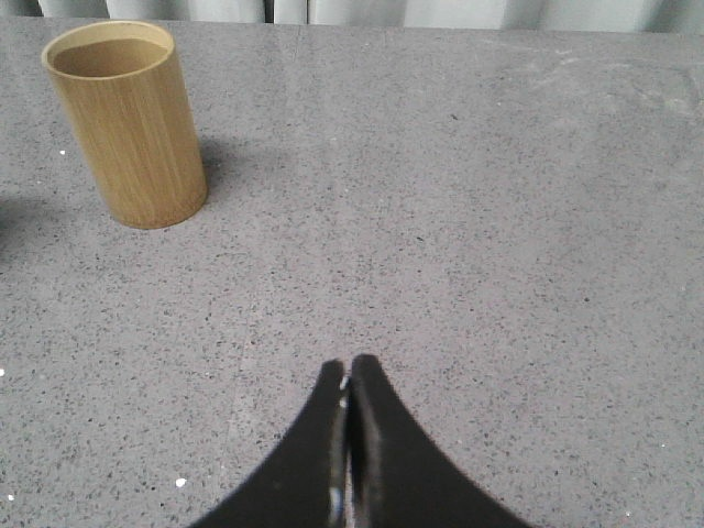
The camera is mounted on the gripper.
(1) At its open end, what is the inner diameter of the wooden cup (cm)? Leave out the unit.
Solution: 7.7
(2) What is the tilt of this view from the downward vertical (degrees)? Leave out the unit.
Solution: 42
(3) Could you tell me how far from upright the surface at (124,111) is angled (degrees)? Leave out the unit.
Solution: 1
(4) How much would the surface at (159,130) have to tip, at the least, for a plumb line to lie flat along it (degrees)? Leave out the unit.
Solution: 2
